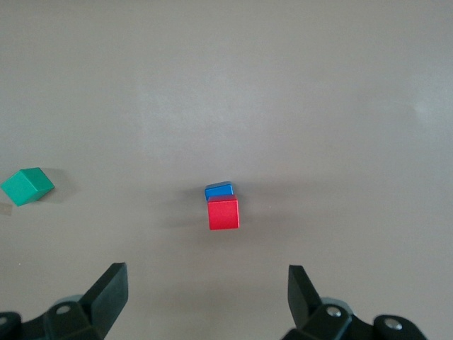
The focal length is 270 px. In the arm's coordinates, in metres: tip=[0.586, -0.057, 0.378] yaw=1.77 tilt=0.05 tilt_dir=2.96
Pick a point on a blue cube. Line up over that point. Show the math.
Blue cube: pixel (219, 189)
Going straight down, the gripper lands at: (217, 191)
Error right in the picture ≈ 0.003 m
Error up in the picture ≈ 0.004 m
Picture right, in the arm's axes = (cos(yaw), sin(yaw)) = (cos(1.77), sin(1.77)) = (-0.198, 0.980)
Picture up, in the arm's axes = (-sin(yaw), cos(yaw)) = (-0.980, -0.198)
Move = error right * picture right + error up * picture up = 0.003 * (-0.198, 0.980) + 0.004 * (-0.980, -0.198) = (-0.005, 0.002) m
Goal = tip + move = (0.586, -0.057) + (-0.005, 0.002) = (0.581, -0.055) m
Distance to move = sqrt((-0.005)^2 + 0.002^2) = 0.005 m
Lined up already (within 0.02 m)? 0.005 < 0.02, so yes
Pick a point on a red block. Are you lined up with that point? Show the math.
Red block: pixel (224, 213)
Going straight down, the gripper lands at: (217, 191)
Error right in the picture ≈ 0.012 m
Error up in the picture ≈ -0.030 m
Picture right, in the arm's axes = (cos(yaw), sin(yaw)) = (cos(1.77), sin(1.77)) = (-0.198, 0.980)
Picture up, in the arm's axes = (-sin(yaw), cos(yaw)) = (-0.980, -0.198)
Move = error right * picture right + error up * picture up = 0.012 * (-0.198, 0.980) + (-0.030) * (-0.980, -0.198) = (0.027, 0.018) m
Goal = tip + move = (0.586, -0.057) + (0.027, 0.018) = (0.613, -0.039) m
Distance to move = sqrt(0.027^2 + 0.018^2) = 0.032 m
Lined up (within 0.02 m)? 0.032 >= 0.02, so no
